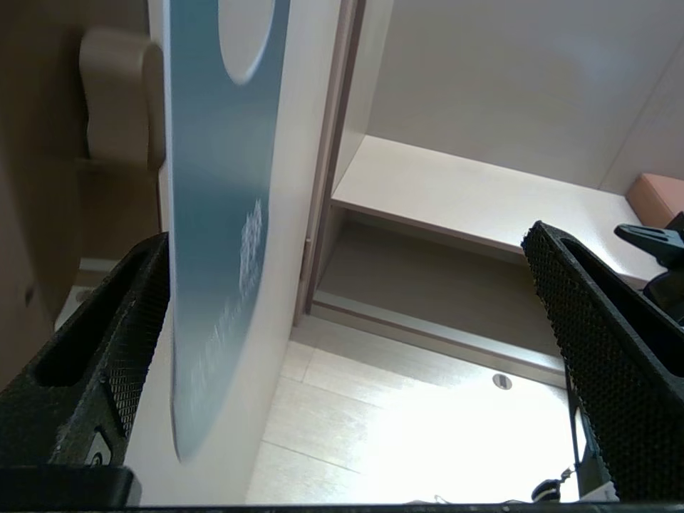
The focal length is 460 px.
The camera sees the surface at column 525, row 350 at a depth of 1.4 m.
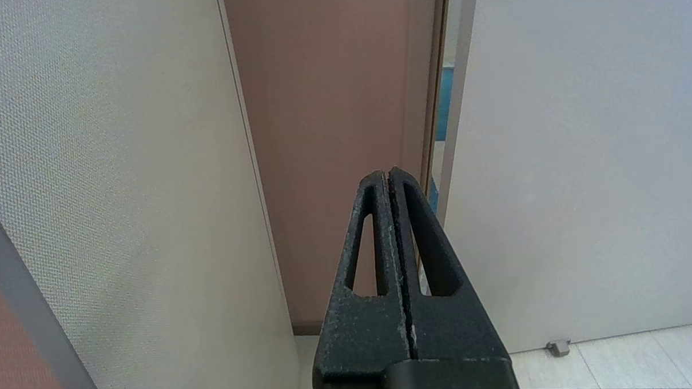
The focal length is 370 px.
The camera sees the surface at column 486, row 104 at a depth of 0.5 m.
